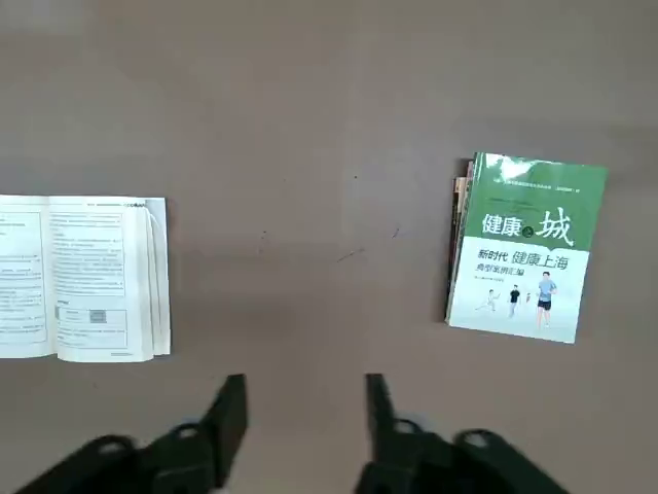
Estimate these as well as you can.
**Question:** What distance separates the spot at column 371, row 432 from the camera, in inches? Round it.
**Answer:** About 5 inches from the camera.

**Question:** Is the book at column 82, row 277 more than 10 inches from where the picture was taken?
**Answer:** Yes.

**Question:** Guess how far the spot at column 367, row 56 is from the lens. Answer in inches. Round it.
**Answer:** Estimated at 22 inches.

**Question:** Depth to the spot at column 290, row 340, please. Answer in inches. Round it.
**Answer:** It's 24 inches away.

